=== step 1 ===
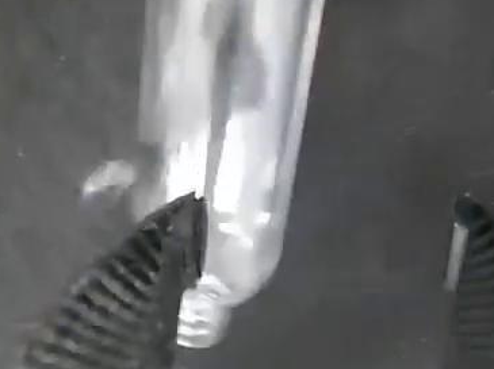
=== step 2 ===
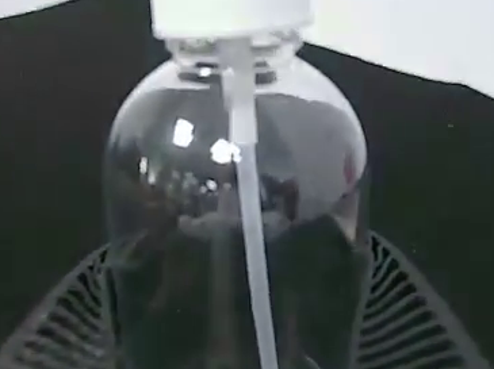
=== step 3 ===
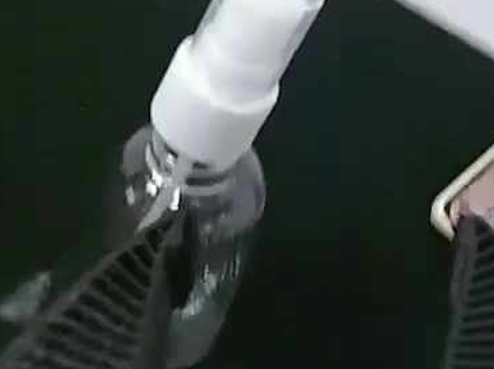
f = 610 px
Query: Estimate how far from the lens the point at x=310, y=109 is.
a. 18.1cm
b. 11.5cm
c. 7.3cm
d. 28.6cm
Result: d.
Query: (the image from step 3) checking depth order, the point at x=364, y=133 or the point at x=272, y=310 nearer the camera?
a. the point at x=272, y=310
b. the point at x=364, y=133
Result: a.
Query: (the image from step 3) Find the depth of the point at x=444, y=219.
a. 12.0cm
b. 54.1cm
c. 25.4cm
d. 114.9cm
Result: c.
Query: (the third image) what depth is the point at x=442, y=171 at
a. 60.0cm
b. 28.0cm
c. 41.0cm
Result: b.
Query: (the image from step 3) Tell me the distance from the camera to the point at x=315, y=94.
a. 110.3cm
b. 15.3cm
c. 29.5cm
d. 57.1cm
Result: c.
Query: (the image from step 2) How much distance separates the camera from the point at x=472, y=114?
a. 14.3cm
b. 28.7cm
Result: b.
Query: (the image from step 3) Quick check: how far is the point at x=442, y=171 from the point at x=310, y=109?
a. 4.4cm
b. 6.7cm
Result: b.
